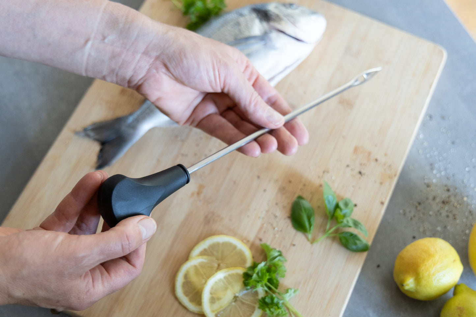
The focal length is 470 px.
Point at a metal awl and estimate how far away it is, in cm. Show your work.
Pixel: (175, 177)
Endpoints: (101, 212), (379, 69)
Span in pixels = sqrt((379 - 101)**2 + (212 - 69)**2) = 313 px
Real span ~ 24.9 cm
Distance from the camera = focal length * real span / span in pixels = 470 * 24.9 / 313 = 37.4 cm
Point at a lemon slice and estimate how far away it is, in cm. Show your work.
Pixel: (224, 251)
Endpoints: (195, 245), (252, 257)
Span in pixels = sqrt((252 - 195)**2 + (257 - 245)**2) = 58 px
Real span ~ 5.9 cm
Distance from the camera = focal length * real span / span in pixels = 470 * 5.9 / 58 = 47.8 cm
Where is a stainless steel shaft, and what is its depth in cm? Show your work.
Pixel: (287, 118)
Endpoints: (188, 171), (381, 68)
Span in pixels = sqrt((381 - 188)**2 + (171 - 68)**2) = 219 px
Real span ~ 22.3 cm
Distance from the camera = focal length * real span / span in pixels = 470 * 22.3 / 219 = 47.9 cm
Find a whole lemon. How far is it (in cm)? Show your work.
Pixel: (427, 268)
Endpoints: (395, 281), (459, 256)
Span in pixels = sqrt((459 - 395)**2 + (281 - 256)**2) = 69 px
Real span ~ 6.6 cm
Distance from the camera = focal length * real span / span in pixels = 470 * 6.6 / 69 = 45.0 cm
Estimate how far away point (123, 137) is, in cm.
51.3
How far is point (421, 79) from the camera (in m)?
0.545
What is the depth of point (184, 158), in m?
0.521
